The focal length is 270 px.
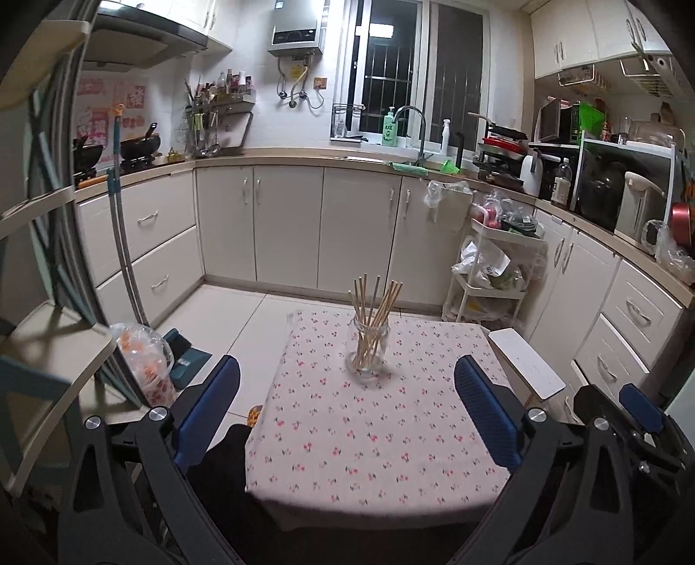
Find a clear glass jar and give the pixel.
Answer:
[367,350]

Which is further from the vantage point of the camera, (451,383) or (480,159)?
(480,159)

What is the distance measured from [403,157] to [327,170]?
667 millimetres

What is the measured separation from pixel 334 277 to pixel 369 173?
585 mm

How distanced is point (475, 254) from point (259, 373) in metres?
1.052

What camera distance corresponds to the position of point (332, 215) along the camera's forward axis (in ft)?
4.269

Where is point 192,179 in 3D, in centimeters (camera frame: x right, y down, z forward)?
(-85.4, -57.6, 123.3)

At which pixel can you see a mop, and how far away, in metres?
(120, 244), 0.599 metres

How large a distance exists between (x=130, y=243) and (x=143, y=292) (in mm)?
247

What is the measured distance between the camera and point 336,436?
0.395m

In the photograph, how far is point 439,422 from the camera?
427 millimetres

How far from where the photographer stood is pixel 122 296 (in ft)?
2.780

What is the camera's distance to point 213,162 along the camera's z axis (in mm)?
1210

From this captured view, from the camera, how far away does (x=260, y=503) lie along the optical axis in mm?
276

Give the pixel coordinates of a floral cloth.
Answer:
(382, 435)

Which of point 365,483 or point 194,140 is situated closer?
point 365,483

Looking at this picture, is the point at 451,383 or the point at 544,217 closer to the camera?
the point at 451,383

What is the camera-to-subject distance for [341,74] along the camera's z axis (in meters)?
1.417

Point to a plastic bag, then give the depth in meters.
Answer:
(148, 361), 0.604 meters

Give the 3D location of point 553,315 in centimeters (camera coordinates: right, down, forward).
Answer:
(93.1, 14.5, 93.0)

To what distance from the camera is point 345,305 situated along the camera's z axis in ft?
5.002
